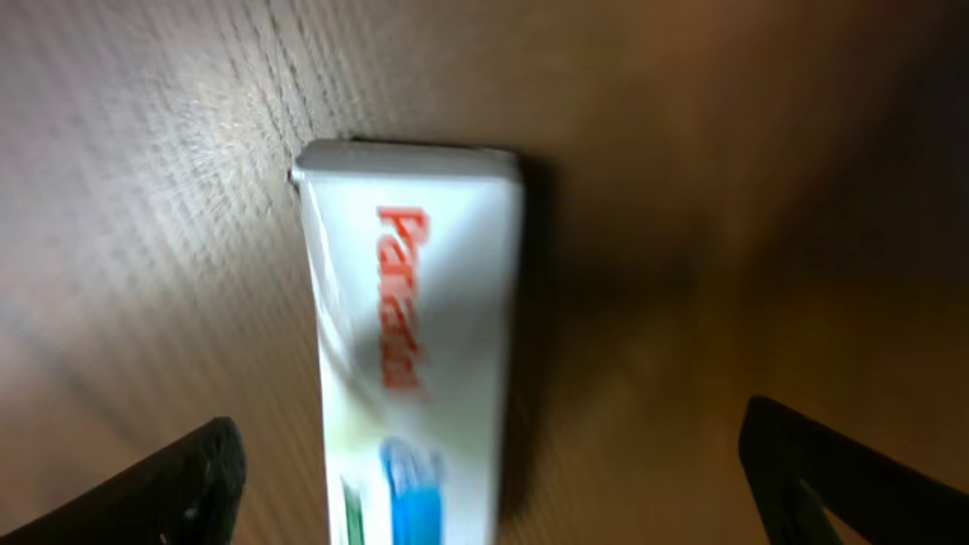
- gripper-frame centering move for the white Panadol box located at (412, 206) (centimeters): left by 1 / up by 4
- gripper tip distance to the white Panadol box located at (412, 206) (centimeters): 5
